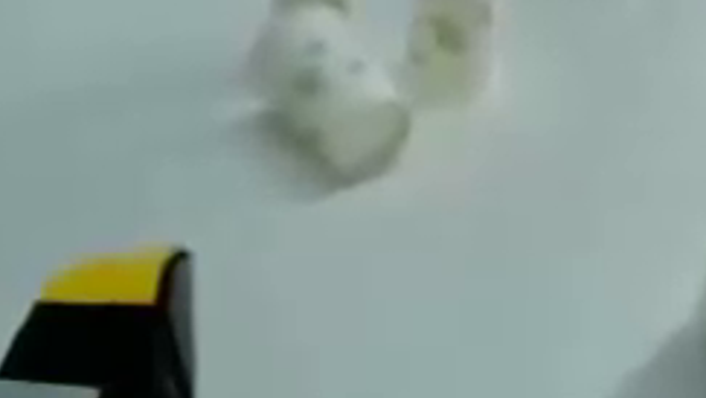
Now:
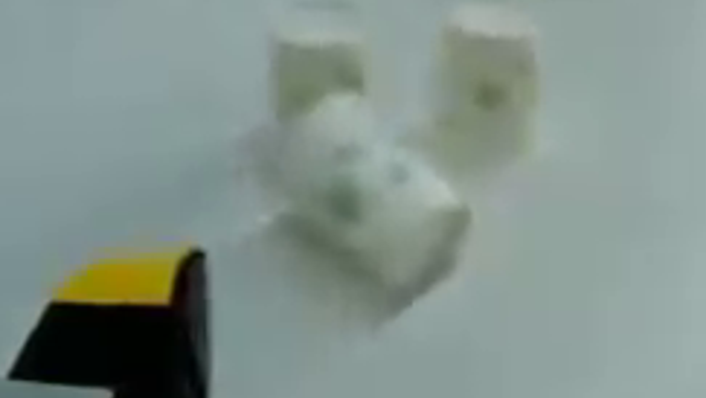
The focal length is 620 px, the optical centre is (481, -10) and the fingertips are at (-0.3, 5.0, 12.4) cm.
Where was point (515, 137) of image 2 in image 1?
[478, 81]
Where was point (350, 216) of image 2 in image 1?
[308, 94]
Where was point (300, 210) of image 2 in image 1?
[273, 105]
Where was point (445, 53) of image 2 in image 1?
out of view
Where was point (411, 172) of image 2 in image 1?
[366, 67]
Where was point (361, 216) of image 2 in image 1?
[317, 95]
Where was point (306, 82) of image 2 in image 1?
out of view
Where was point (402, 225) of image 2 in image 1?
[350, 108]
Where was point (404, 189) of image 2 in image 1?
[357, 79]
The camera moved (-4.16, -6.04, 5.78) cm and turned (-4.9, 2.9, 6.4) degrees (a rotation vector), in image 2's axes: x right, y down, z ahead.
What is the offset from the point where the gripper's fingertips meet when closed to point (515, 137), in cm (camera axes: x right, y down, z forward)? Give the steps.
In image 1: (478, 81)
Lens distortion: small
Corrected for the turn = (478, 81) rotated by (4.9, -2.9, -6.4) degrees = (454, 29)
Disparity in y = 29 - 137 = -108 px
Pixels from centre = 29 - (-10) = 39 px
Depth = (focal length * move down - pixels from centre * move ahead) / disparity = (620 * (-6.04) - 39 * 5.78) / (-108) = (-3744.8 - 225.42) / (-108) = -3970.22 / (-108) = 36.8 cm
Right of the camera ≈ 2.1 cm
Down from the camera ≈ 8.9 cm
From the fingertips = (right, down, depth) - fingertips = (2.1, 8.9, 36.8) - (-0.3, 5.0, 12.4) = (2.4, 3.9, 24.4) cm
Between the fingers? no
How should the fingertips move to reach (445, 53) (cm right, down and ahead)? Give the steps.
In image 1: out of view, so can't triangulate
Depth ≈ 35.1 cm
Right of the camera = (x - centre x) * depth / focal length = (445 - 481) * 35.1 / 620 = -2.0 cm
Down from the camera = (y - centre y) * depth / focal length = (53 - (-10)) * 35.1 / 620 = 3.6 cm
From the fingertips = (right, down, depth) - fingertips = (-2.0, 3.6, 35.1) - (-0.3, 5.0, 12.4) = (-1.7, -1.4, 22.7) cm
Between the fingers? no
